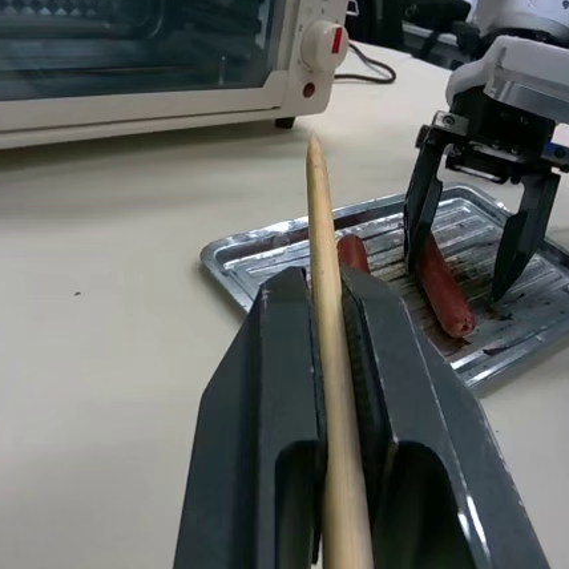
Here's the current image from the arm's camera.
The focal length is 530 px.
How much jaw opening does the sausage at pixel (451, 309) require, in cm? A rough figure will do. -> about 2 cm
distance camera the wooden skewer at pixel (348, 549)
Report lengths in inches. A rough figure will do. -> about 2 in
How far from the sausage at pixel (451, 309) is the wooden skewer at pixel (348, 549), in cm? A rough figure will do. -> about 23 cm
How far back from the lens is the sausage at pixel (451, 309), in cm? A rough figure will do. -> about 28 cm
